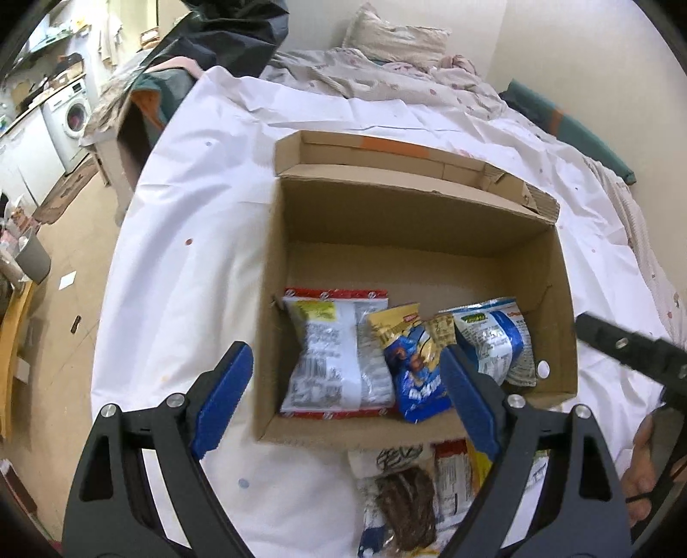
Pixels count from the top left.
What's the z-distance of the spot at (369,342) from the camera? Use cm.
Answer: 22.4 cm
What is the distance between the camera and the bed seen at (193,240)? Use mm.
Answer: 301 mm
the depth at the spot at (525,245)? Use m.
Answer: 0.261 m
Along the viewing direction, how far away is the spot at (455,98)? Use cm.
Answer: 71.8 cm
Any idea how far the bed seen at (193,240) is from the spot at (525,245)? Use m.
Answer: 0.414 m
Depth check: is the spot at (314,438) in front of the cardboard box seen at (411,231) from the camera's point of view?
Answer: Yes
